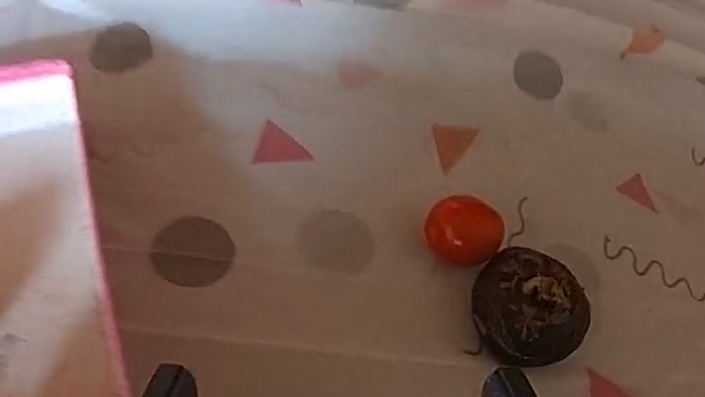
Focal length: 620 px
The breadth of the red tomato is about 3 centimeters.
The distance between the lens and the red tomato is 23 centimeters.
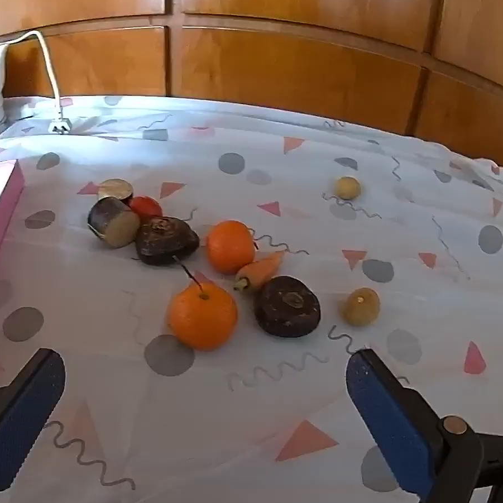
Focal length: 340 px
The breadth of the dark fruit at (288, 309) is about 4 centimeters.
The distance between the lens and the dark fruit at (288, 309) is 20 centimeters.
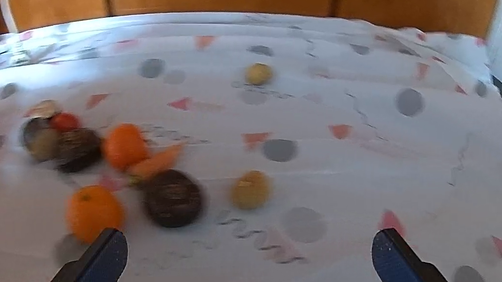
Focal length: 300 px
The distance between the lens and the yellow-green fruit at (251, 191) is 19 centimeters.
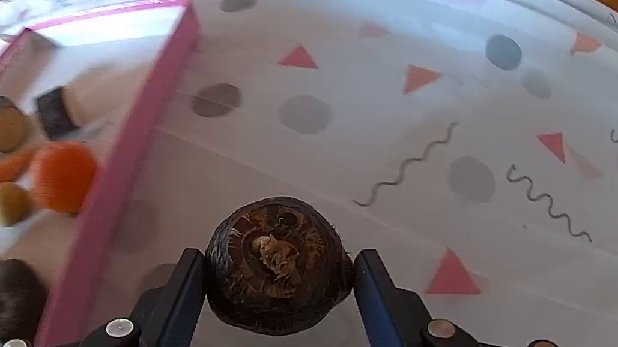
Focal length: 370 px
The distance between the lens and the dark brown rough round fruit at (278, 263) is 10 centimeters.
